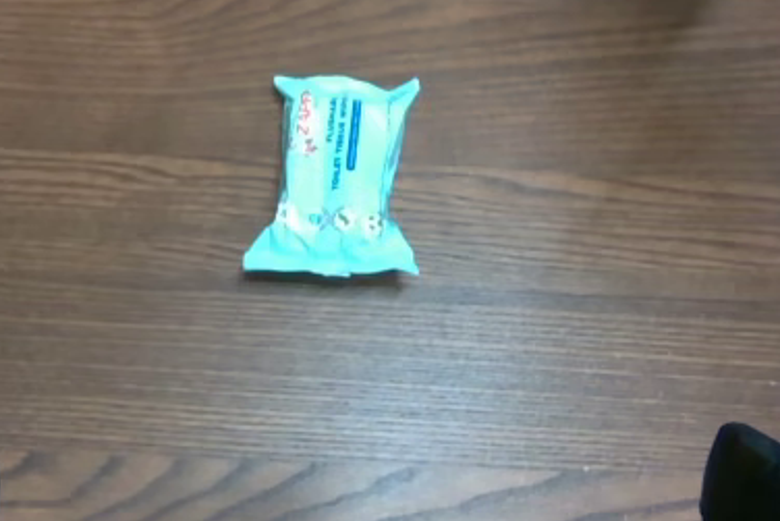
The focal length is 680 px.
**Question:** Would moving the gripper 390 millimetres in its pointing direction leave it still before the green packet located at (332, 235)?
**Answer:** no

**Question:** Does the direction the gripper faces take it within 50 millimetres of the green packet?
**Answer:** no

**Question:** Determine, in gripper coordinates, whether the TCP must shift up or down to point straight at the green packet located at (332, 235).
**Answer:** down

